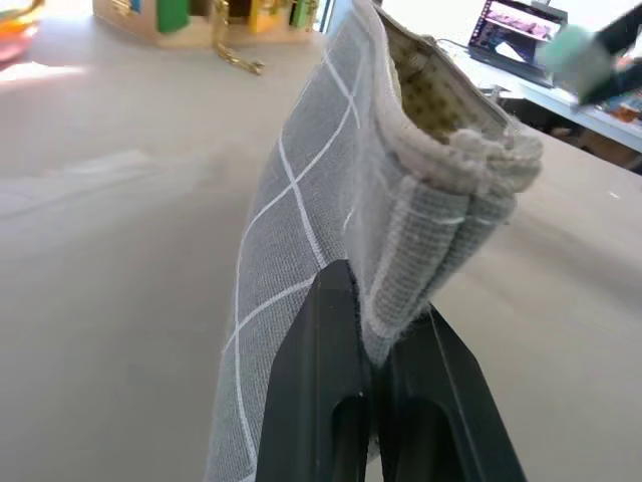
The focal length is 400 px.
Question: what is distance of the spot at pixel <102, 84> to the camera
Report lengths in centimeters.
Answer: Approx. 32.3 cm

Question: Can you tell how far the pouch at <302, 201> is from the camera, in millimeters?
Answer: Approx. 126 mm

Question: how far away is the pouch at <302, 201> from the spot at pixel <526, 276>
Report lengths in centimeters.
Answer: Approx. 20.3 cm

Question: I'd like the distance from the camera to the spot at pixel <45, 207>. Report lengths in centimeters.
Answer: Approx. 19.7 cm

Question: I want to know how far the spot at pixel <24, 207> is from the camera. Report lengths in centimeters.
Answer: Approx. 19.3 cm

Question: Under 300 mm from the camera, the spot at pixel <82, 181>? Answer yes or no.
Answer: Yes

